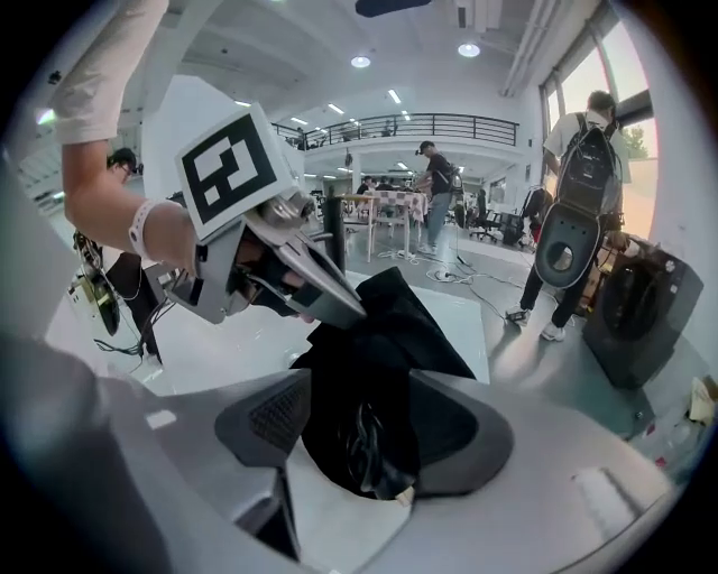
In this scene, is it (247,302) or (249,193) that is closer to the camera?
(249,193)

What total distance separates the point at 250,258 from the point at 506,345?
4.177 ft

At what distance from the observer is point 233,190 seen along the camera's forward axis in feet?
0.253

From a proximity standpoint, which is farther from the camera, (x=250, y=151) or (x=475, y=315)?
(x=475, y=315)

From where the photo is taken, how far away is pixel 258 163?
7.6cm

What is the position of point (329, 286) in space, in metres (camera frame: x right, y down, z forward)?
(-0.023, 0.000, 0.135)

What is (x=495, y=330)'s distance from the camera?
3.064 ft

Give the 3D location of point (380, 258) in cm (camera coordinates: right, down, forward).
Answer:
(27.1, -33.3, 199.1)

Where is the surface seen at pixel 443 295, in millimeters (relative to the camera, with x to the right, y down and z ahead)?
(173, 19, 322)

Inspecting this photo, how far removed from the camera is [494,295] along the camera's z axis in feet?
4.208

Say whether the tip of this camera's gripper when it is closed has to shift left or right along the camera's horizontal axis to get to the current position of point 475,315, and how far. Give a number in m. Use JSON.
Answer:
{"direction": "right", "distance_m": 0.226}

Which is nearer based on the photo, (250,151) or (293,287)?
(250,151)

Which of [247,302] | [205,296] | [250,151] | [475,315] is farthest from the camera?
[475,315]

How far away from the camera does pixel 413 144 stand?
162.06 inches

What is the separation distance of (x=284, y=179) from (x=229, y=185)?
0.034m

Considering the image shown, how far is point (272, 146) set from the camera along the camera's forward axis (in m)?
0.074

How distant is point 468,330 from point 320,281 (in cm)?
26.2

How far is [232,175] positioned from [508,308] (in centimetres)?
168.5

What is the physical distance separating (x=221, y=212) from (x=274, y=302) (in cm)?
10.5

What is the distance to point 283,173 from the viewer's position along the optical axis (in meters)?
0.079

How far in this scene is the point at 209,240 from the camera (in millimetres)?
85

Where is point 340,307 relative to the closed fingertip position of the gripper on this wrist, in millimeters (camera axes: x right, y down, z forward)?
(-9, -34, 44)

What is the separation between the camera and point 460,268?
177.8 cm

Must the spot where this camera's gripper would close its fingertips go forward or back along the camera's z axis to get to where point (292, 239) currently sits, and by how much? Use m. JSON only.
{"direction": "forward", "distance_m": 0.027}

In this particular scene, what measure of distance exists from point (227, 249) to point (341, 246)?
0.833 feet

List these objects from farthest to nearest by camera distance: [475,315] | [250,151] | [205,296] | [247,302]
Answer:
[475,315] → [247,302] → [205,296] → [250,151]

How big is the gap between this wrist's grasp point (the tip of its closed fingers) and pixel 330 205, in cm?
27.8
